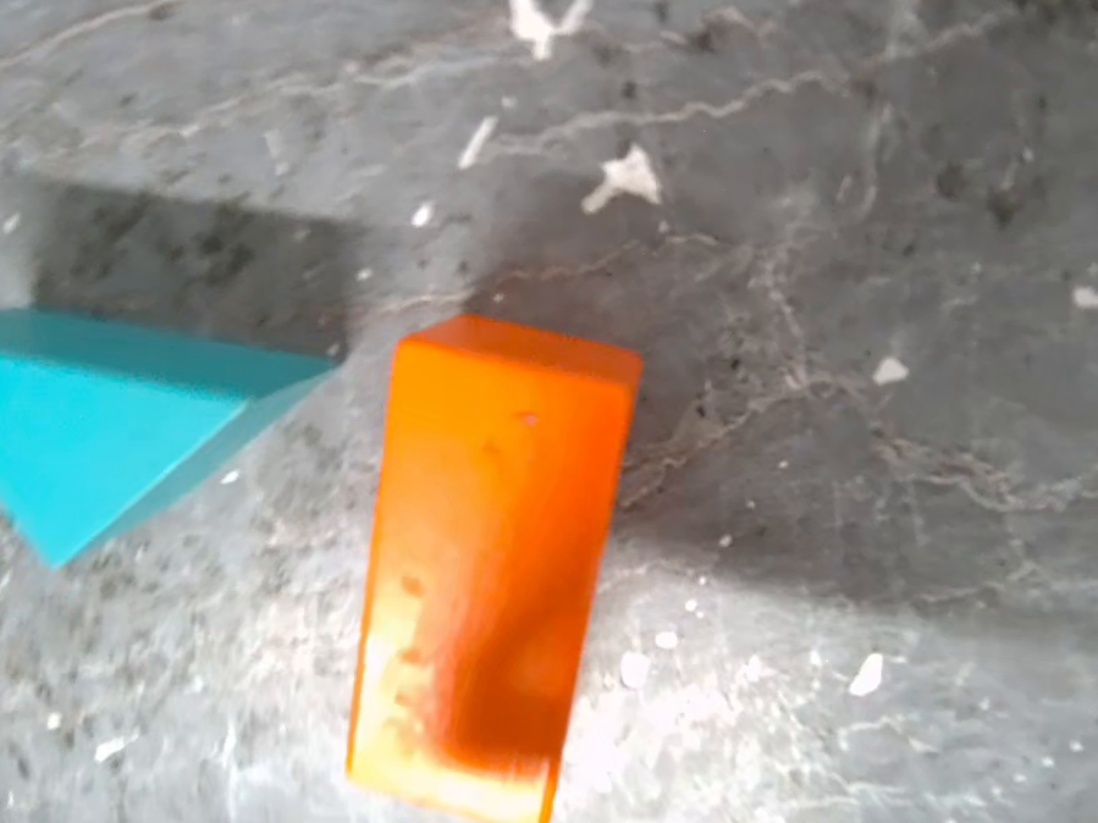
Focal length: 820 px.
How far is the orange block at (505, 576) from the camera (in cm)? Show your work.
True span ≈ 2.8 cm
Edge pixels: (373, 549), (593, 594)
Apparent span = sqrt((593 - 373)^2 + (594 - 549)^2) = 225 px
Distance from the camera = focal length * true span / apparent span = 820 * 2.8 / 225 = 10.2 cm
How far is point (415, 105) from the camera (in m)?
0.121
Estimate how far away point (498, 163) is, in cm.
12.1
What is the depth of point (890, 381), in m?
0.119
